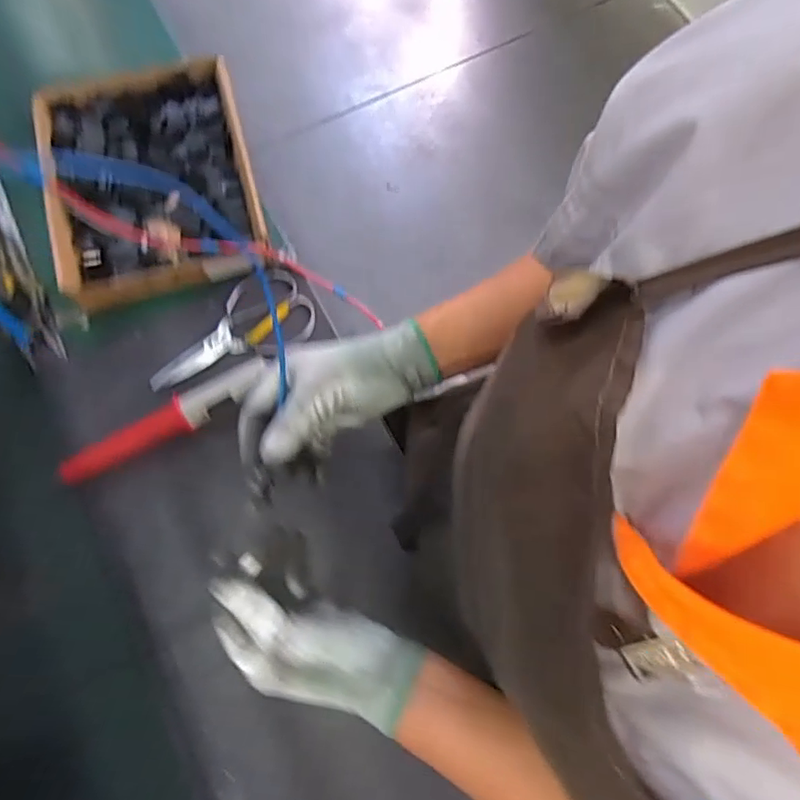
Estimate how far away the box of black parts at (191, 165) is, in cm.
72.3
